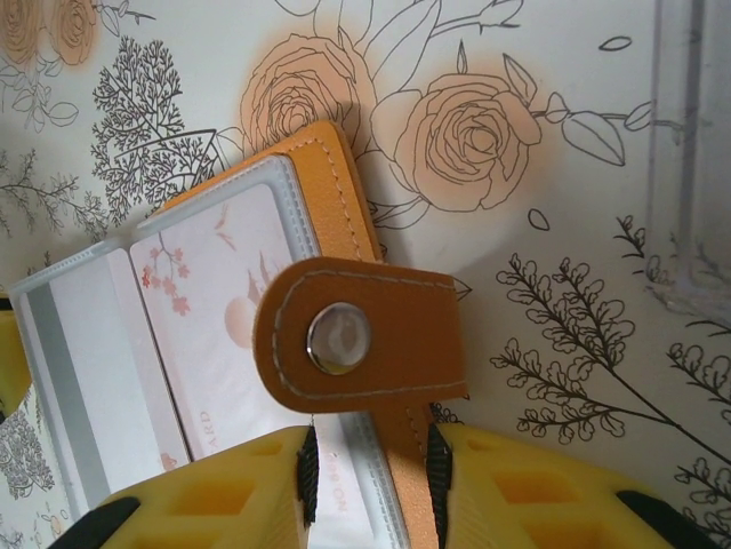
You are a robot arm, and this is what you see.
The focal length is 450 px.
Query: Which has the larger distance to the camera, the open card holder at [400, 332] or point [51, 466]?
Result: point [51, 466]
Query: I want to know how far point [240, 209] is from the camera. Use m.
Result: around 0.106 metres
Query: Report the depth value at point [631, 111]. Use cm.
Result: around 7.1 centimetres
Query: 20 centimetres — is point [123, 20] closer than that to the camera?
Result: yes
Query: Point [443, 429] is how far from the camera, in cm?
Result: around 8.5 centimetres
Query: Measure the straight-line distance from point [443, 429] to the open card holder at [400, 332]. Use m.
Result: around 0.026 metres
